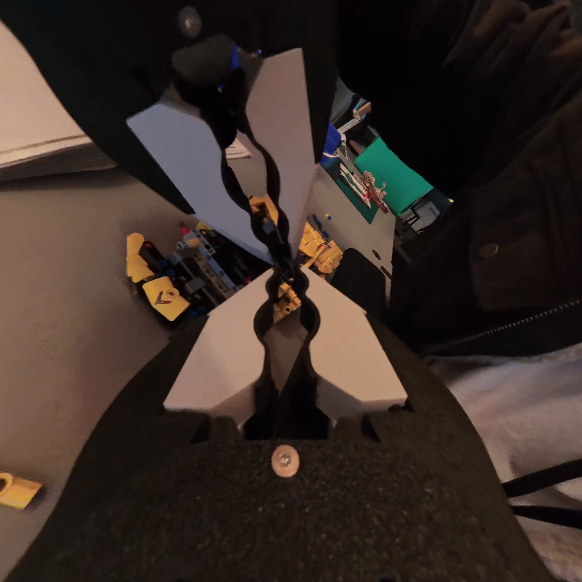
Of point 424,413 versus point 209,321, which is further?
point 209,321

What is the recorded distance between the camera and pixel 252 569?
0.037 metres

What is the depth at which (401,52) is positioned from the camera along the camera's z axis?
0.226 m

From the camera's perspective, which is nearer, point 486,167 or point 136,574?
point 136,574

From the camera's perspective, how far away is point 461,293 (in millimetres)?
276

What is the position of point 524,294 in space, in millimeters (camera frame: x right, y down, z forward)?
(208, 3, 217)

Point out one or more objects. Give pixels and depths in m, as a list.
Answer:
- partly built Lego car (176, 271): 0.174 m
- loose yellow brick (18, 490): 0.091 m
- pale board (31, 126): 0.156 m
- grey worktop (63, 252): 0.151 m
- green box (390, 173): 1.290 m

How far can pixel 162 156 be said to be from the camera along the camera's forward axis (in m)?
0.092

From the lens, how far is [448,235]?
0.295 meters

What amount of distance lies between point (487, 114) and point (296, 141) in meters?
0.277

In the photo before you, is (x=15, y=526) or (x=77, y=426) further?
(x=77, y=426)

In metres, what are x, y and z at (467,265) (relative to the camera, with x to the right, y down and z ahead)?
(0.199, -0.029, 0.275)

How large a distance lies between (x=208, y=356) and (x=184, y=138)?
0.079m

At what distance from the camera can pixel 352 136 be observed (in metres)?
2.405

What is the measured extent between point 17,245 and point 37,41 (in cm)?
11.9

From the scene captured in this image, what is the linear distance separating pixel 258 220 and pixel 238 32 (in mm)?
180

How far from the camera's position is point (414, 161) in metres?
0.321

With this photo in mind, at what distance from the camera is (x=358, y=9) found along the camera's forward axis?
7.80 inches
